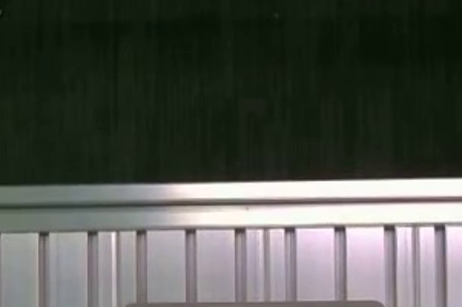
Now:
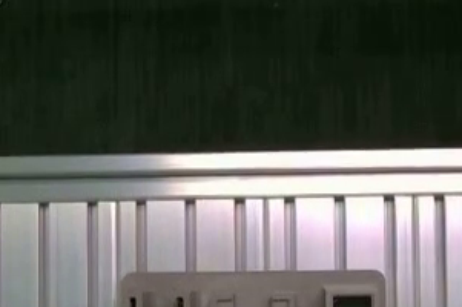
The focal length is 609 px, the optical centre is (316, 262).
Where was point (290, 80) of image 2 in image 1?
[290, 91]
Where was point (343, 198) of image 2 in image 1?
[343, 228]
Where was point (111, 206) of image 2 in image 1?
[111, 236]
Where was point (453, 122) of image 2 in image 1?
[453, 133]
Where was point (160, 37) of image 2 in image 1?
[160, 48]
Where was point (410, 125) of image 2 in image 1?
[410, 136]
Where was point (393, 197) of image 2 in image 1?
[394, 227]
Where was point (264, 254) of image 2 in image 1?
[265, 284]
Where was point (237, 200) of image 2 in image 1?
[237, 230]
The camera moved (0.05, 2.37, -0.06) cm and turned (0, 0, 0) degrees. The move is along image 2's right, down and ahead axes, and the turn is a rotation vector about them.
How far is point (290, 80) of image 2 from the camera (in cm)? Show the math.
Same point in image 1: (290, 91)
Lens distortion: small
With the camera's turn undone = (290, 91) rotated by (0, 0, 0) degrees = (290, 91)
Shift in y = 91 − 80 = 11 px
Pixels from centre = 91 − 262 = -171 px
Depth = (focal length × move down − pixels from centre × move ahead) ÷ shift = (609 × 2.37 − (-171) × (-0.06)) ÷ 11 = (1443.33 − 10.26) ÷ 11 = 1433.07 ÷ 11 = 130.3 cm
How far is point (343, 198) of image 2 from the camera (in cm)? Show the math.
Same point in image 1: (343, 228)
Lens distortion: small
With the camera's turn undone = (343, 228) rotated by (0, 0, 0) degrees = (343, 228)
Shift in y = 228 − 198 = 30 px
Pixels from centre = 228 − 262 = -34 px
Depth = (focal length × move down − pixels from centre × move ahead) ÷ shift = (609 × 2.37 − (-34) × (-0.06)) ÷ 30 = (1443.33 − 2.04) ÷ 30 = 1441.29 ÷ 30 = 48.0 cm
